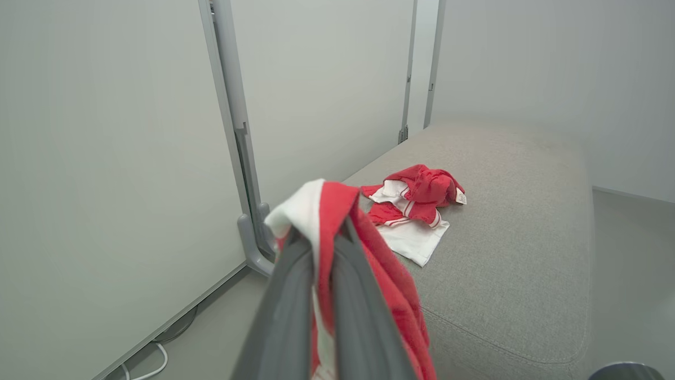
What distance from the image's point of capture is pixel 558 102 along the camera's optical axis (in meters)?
1.189

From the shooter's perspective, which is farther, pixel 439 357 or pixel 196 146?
pixel 196 146

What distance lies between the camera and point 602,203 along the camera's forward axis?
1195mm

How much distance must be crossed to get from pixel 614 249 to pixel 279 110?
4.080 ft

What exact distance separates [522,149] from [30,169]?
1.145 m

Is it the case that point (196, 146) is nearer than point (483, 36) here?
Yes

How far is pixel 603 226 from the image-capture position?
3.499 feet

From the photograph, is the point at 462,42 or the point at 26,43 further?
the point at 462,42

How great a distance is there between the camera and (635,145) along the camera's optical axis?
1.119 meters

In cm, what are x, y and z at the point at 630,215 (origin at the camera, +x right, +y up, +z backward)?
(122.0, -10.8, -112.7)

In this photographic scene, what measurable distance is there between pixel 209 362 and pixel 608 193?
1734 millimetres

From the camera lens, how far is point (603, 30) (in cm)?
100.1

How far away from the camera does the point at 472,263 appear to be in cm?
45.0

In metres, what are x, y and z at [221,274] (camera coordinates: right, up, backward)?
(-0.338, -0.247, -0.799)

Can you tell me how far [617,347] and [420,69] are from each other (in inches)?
51.36

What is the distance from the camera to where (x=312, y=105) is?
91.3 centimetres

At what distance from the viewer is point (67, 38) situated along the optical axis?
391 mm
